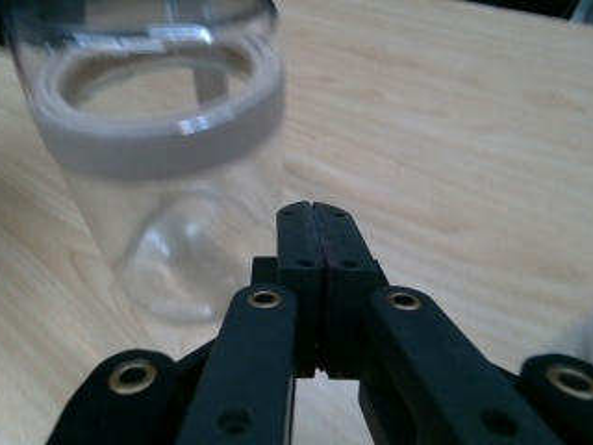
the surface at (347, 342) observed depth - 0.081m
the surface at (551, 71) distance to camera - 0.326m
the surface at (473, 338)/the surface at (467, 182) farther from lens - the surface at (467, 182)
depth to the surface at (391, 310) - 0.071m
